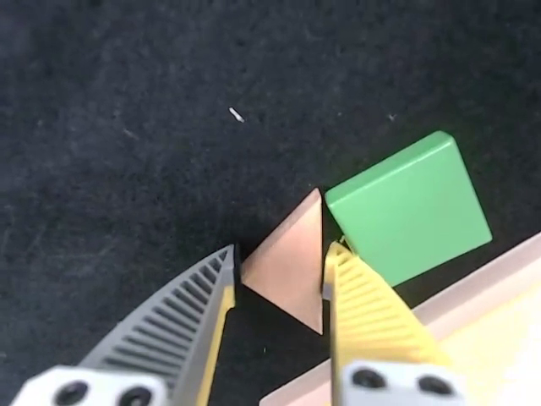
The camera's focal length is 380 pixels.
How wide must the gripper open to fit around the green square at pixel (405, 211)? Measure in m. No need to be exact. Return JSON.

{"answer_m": 0.04}

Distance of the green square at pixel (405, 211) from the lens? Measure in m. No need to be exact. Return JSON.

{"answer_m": 0.11}

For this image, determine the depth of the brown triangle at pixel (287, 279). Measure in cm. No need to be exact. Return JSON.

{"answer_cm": 12}

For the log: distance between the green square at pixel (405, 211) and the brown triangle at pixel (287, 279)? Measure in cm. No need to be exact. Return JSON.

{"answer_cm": 4}

